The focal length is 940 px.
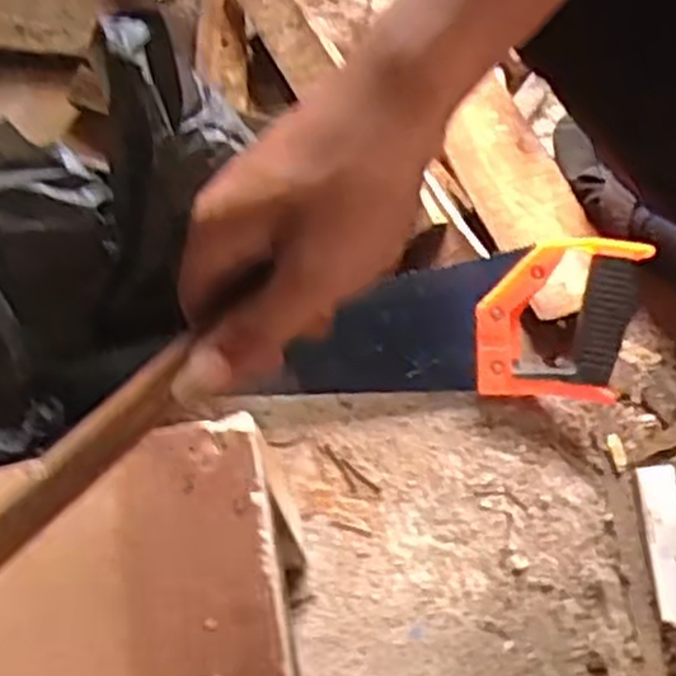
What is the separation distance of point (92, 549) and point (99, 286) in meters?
0.285

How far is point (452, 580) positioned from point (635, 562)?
13.3cm

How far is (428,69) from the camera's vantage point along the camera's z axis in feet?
1.002

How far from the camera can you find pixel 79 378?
0.693m

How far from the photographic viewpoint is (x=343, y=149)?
0.310 meters

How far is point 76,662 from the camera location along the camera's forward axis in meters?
0.429

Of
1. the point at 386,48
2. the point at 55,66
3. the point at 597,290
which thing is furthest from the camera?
the point at 55,66

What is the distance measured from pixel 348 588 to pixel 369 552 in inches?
1.07

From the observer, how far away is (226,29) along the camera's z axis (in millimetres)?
808

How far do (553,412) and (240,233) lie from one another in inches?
17.12

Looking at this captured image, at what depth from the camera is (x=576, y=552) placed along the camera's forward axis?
0.654m

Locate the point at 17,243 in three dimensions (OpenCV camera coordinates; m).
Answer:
(-0.221, -0.067, 0.662)

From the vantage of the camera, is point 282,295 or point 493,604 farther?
point 493,604

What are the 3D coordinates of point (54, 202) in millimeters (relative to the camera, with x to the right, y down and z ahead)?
(-194, -93, 649)

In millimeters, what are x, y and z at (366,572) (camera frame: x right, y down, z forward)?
(20, 155, 648)

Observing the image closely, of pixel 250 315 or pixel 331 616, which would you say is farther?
pixel 331 616

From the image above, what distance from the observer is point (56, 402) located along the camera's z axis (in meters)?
0.683

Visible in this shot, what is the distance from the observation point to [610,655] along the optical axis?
0.623 m

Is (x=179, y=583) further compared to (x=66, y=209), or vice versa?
(x=66, y=209)

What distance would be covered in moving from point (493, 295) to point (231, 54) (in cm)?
32.6

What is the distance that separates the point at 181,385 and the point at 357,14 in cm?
59.9

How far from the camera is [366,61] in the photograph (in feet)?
1.018

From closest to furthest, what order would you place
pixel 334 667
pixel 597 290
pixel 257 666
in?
pixel 257 666 → pixel 334 667 → pixel 597 290
